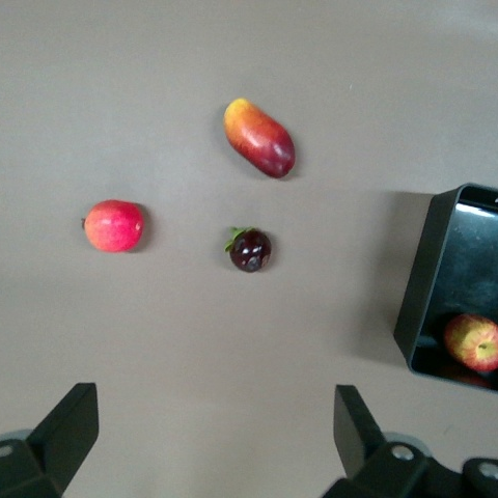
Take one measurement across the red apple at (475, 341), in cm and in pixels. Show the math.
Real span ≈ 6.7 cm
Opposite edges: (464, 364), (487, 319)
Span in the image = √((487 − 464)² + (364 − 319)²) = 51 px
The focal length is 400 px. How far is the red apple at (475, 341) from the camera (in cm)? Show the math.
Depth = focal length × real span ÷ span in the image = 400 × 6.7 ÷ 51 = 52.5 cm
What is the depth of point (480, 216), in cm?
56.4
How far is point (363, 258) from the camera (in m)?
0.588
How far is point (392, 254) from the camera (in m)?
0.584
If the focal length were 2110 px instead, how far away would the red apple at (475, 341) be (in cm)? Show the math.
Depth = focal length × real span ÷ span in the image = 2110 × 6.7 ÷ 51 = 277.2 cm
